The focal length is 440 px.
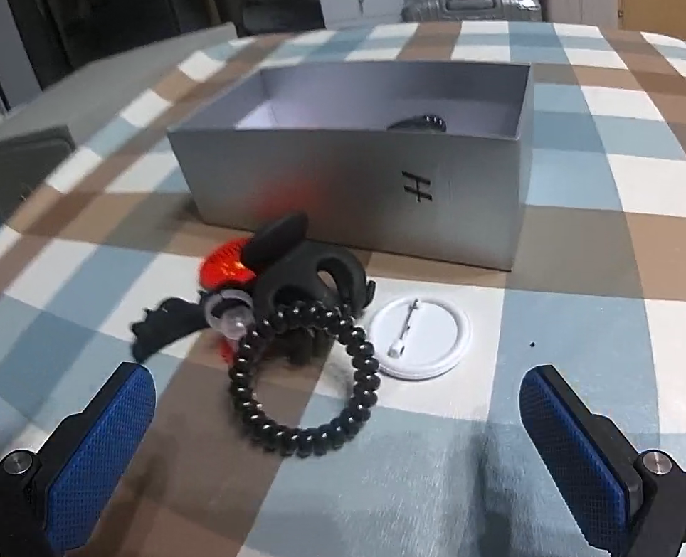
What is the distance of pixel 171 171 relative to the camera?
33.0cm

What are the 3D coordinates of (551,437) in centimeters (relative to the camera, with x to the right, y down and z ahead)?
(4.8, 3.8, 9.0)

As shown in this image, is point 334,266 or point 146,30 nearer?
point 334,266

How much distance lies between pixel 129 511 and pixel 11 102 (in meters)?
3.405

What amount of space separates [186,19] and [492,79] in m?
2.001

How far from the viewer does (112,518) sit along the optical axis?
0.426 ft

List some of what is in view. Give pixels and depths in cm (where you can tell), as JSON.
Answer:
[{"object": "open silver box", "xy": [364, 189], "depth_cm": 18.8}, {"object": "red round badge", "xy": [225, 272]}, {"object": "black coiled bracelet", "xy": [304, 381]}, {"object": "tabletop", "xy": [684, 189], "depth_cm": 19.6}, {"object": "white round pin badge", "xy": [421, 335], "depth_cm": 16.8}]

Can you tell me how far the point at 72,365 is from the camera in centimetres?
19.1

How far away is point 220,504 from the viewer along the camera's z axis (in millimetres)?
133

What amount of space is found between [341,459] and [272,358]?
54mm

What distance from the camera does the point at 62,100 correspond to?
508 mm

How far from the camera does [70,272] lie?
25.3 centimetres

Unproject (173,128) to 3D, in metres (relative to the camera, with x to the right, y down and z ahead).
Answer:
(-0.093, -0.081, 0.219)

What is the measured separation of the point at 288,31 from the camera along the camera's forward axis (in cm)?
175.4

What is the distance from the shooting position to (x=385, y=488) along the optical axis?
129 mm

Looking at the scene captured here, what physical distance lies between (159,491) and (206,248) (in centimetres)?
14.1

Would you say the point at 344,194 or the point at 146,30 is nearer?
the point at 344,194

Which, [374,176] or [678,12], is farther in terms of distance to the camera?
[678,12]
